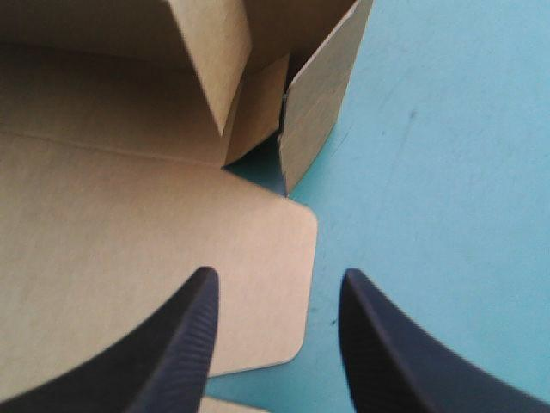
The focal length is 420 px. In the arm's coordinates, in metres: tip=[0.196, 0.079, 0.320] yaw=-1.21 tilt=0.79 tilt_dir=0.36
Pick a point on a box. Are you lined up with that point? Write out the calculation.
Box: at (131, 99)
Going straight down, the gripper lands at: (271, 350)
Error right in the image ≈ -0.142 m
Error up in the image ≈ 0.229 m
Image right, in the arm's axes = (cos(yaw), sin(yaw)) = (cos(-1.21), sin(-1.21)) = (0.353, -0.936)
Image up, in the arm's axes = (-sin(yaw), cos(yaw)) = (0.936, 0.353)
Move = error right * image right + error up * image up = -0.142 * (0.353, -0.936) + 0.229 * (0.936, 0.353) = (0.164, 0.214) m
Goal = tip + move = (0.196, 0.079) + (0.164, 0.214) = (0.360, 0.293) m
Length of the move = sqrt(0.164^2 + 0.214^2) = 0.270 m
Lined up (within 0.02 m)? 0.270 >= 0.02, so no
